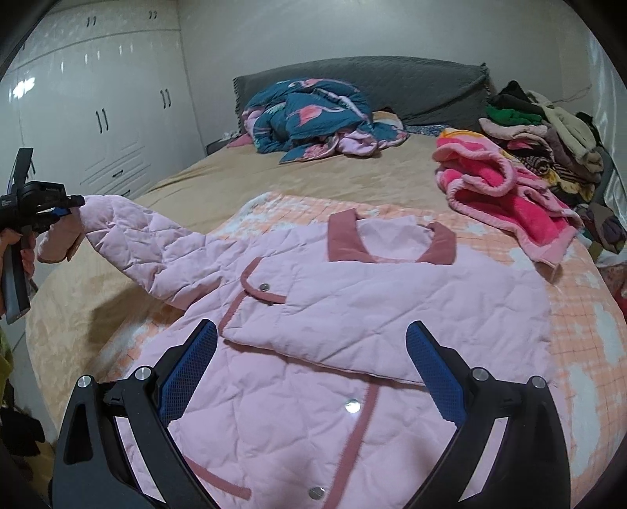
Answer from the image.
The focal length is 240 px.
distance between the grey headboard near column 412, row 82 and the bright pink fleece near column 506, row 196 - 145.7cm
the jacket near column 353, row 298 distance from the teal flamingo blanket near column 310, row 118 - 98.6cm
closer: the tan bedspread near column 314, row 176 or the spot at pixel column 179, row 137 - the tan bedspread near column 314, row 176
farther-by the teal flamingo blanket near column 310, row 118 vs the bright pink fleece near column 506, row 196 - 52.0cm
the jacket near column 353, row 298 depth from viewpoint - 27.9cm
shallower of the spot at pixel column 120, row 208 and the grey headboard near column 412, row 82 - the spot at pixel column 120, row 208
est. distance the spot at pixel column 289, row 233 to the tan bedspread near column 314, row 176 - 42.9cm
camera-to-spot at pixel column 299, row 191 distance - 72.0cm
